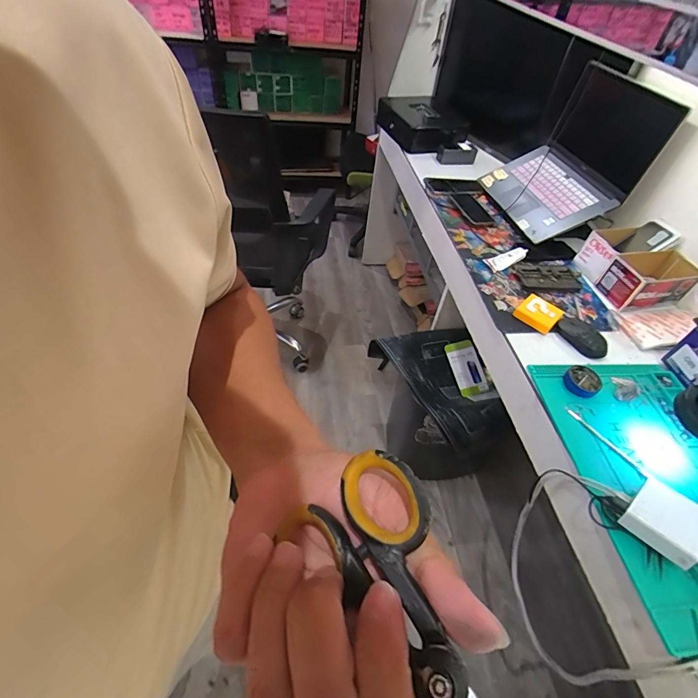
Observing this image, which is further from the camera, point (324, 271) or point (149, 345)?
point (324, 271)

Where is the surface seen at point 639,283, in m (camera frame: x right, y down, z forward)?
(0.599, -0.136, 0.803)

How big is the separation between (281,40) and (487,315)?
5.555 feet

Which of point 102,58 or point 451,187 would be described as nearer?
point 102,58

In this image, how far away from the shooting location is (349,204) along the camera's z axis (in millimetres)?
2331

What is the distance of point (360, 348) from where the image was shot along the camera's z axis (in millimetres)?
1736

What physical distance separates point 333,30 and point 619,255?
162.1cm

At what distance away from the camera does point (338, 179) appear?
238.7 centimetres

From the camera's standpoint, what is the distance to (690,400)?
0.565 m

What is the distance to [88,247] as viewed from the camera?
0.534ft

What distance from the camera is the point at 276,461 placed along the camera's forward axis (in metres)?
0.232

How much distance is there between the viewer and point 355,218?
2.229m

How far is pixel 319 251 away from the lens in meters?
1.372

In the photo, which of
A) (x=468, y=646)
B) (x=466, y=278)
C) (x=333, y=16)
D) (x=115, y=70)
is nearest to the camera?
(x=468, y=646)

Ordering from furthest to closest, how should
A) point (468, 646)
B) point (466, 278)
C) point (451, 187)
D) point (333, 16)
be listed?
point (333, 16) → point (451, 187) → point (466, 278) → point (468, 646)

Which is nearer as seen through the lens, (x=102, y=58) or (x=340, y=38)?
(x=102, y=58)

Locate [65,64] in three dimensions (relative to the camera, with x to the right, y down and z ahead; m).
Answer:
(-0.109, -0.109, 0.150)

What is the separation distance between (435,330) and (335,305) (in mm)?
804

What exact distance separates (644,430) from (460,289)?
1.566ft

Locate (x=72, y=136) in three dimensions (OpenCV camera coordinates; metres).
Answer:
(-0.111, -0.085, 0.155)

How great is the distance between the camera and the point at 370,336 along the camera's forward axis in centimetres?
177.5

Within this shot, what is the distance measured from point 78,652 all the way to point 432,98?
1624 mm

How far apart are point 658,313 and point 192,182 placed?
1.004 metres
